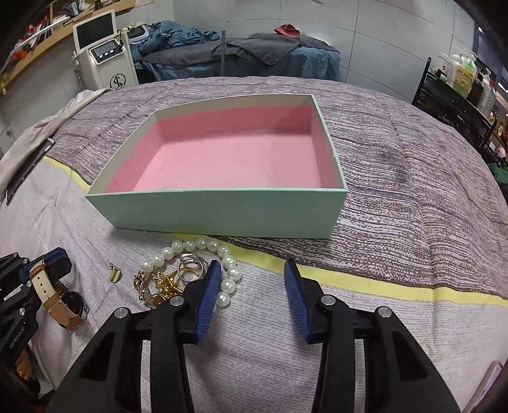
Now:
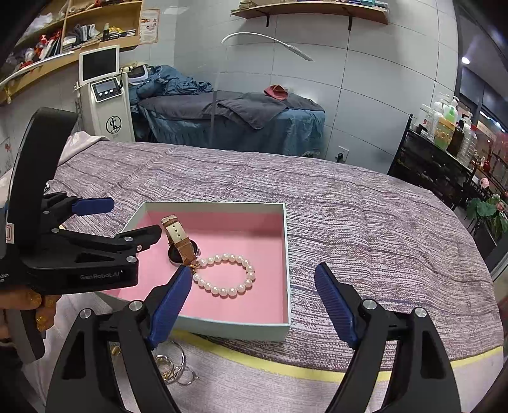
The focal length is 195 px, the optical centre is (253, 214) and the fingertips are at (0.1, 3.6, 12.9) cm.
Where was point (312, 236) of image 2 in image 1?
[344, 136]
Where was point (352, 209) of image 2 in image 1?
[381, 119]
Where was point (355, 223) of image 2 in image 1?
[386, 130]
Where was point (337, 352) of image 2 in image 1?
[393, 257]
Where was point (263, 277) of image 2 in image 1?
[296, 167]
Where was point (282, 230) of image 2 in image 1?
[313, 122]
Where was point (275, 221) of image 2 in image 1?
[303, 115]
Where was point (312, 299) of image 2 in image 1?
[355, 194]
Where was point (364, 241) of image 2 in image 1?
[399, 147]
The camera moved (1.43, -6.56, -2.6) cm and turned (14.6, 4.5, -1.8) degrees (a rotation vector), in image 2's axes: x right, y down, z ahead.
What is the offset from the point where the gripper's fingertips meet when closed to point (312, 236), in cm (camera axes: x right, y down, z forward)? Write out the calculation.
In image 1: (344, 136)
Lens distortion: too large to triangulate
Depth ≈ 25.5 cm
Right of the camera ≈ 8.0 cm
Down from the camera ≈ 3.1 cm
From the fingertips = (right, down, depth) − fingertips = (8.0, 3.1, 25.5) − (0.1, 3.6, 12.9) = (7.9, -0.5, 12.6) cm
Between the fingers? no
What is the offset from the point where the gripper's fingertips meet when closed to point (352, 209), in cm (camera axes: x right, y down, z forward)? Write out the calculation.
In image 1: (381, 119)
Lens distortion: too large to triangulate
Depth ≈ 28.7 cm
Right of the camera ≈ 16.0 cm
Down from the camera ≈ -0.8 cm
From the fingertips = (right, down, depth) − fingertips = (16.0, -0.8, 28.7) − (0.1, 3.6, 12.9) = (15.9, -4.4, 15.8) cm
Between the fingers? no
